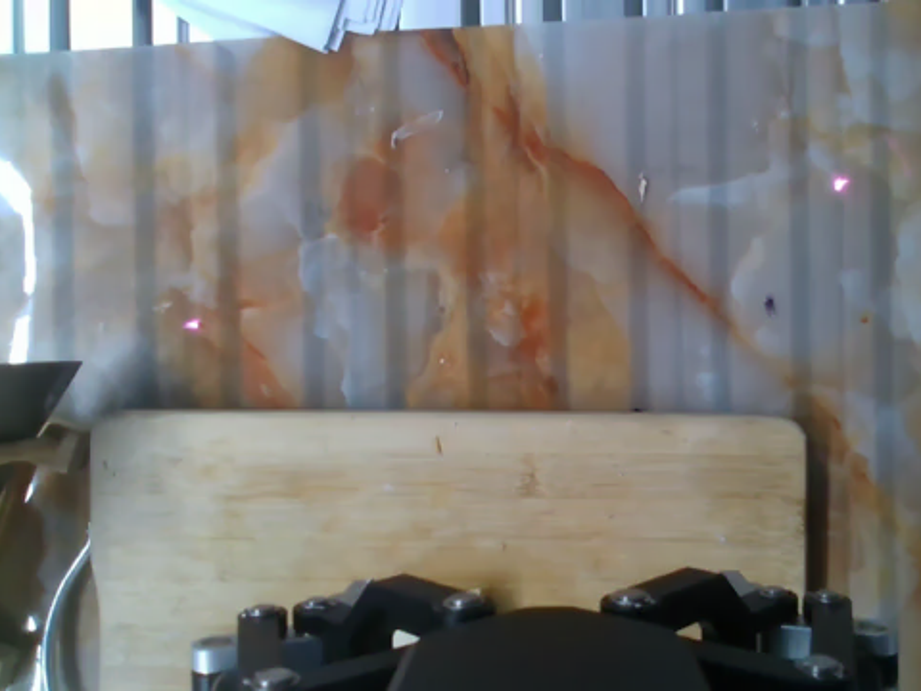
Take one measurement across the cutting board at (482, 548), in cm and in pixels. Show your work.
Physical span ≈ 33.3 cm
Opposite edges: (93, 552), (803, 545)
Span in pixels = √((803 − 93)² + (552 − 545)²) = 710 px
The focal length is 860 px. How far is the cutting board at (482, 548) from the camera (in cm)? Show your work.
Distance = focal length × physical span / span in pixels = 860 × 33.3 / 710 = 40.3 cm
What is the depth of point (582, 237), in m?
0.429
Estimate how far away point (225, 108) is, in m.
0.425
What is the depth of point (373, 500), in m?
0.409
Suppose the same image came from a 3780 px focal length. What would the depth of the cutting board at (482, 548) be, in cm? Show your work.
Distance = focal length × physical span / span in pixels = 3780 × 33.3 / 710 = 177.3 cm
